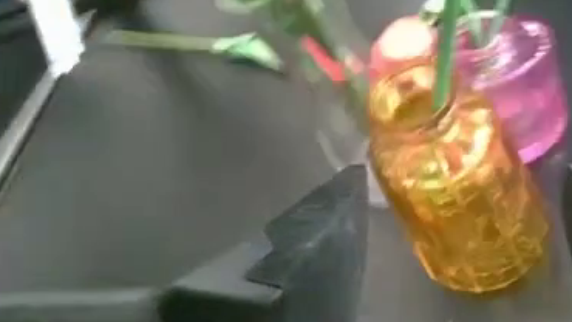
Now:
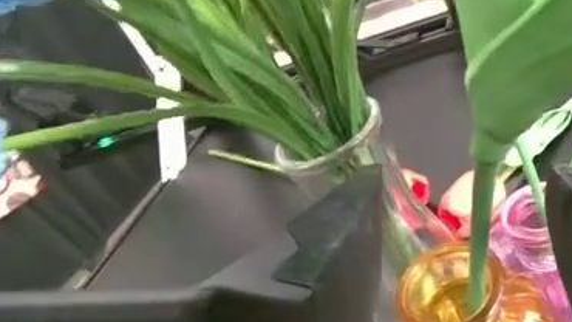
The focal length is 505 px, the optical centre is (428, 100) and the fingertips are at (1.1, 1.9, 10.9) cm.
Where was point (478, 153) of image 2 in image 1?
out of view
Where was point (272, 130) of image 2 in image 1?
out of view
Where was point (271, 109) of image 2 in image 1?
out of view
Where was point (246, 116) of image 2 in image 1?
out of view
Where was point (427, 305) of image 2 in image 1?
[391, 115]
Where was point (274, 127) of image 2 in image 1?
out of view
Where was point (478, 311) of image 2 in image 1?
[440, 110]
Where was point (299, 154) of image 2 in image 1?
out of view
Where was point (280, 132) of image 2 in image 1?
out of view
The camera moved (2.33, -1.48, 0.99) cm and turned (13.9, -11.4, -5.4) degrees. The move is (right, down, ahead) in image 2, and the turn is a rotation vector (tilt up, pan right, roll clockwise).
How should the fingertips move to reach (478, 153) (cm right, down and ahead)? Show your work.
Match in image 1: out of view, so can't triangulate
Estimated depth ≈ 9.6 cm
Right of the camera = (x - centre x) × depth / focal length = (478 - 428) × 9.6 / 505 = 1.0 cm
Down from the camera = (y - centre y) × depth / focal length = (153 - 100) × 9.6 / 505 = 1.0 cm
From the fingertips = (right, down, depth) - fingertips = (1.0, 1.0, 9.6) - (1.1, 1.9, 10.9) = (-0.1, -0.9, -1.3) cm
If I closed now, would that point be between the fingertips? maybe
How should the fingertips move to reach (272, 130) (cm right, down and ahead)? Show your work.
Match in image 1: out of view, so can't triangulate
Estimated depth ≈ 17.1 cm
Right of the camera = (x - centre x) × depth / focal length = (272 - 428) × 17.1 / 505 = -5.3 cm
Down from the camera = (y - centre y) × depth / focal length = (130 - 100) × 17.1 / 505 = 1.0 cm
From the fingertips = (right, down, depth) - fingertips = (-5.3, 1.0, 17.1) - (1.1, 1.9, 10.9) = (-6.4, -0.9, 6.2) cm
If I closed now, would that point be between the fingertips? no
